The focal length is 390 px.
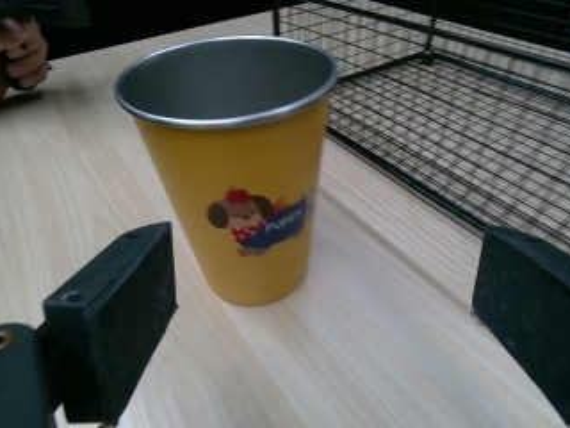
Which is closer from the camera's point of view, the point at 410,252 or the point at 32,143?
the point at 410,252

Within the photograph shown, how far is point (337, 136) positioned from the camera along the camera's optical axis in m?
0.318

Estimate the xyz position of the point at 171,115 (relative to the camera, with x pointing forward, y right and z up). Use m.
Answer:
(0.183, -0.053, 0.047)

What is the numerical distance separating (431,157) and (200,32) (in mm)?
416

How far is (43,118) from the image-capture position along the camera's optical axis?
1.237ft

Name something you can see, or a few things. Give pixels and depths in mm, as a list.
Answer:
- cup (234, 170): 137 mm

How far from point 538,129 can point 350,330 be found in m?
0.253

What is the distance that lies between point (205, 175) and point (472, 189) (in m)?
0.202

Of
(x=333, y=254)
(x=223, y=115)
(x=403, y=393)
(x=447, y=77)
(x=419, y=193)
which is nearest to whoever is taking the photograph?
(x=403, y=393)

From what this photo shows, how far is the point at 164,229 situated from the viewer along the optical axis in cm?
9.2

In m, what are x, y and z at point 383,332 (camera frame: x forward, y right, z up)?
(0.189, 0.048, -0.058)

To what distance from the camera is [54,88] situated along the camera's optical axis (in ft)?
1.421

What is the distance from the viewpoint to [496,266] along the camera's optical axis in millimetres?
90

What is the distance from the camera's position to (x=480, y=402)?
0.534 feet

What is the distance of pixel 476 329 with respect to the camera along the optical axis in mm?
188

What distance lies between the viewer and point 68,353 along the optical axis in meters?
0.063

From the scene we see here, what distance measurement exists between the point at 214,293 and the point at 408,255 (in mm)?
113

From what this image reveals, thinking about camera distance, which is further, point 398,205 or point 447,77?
point 447,77
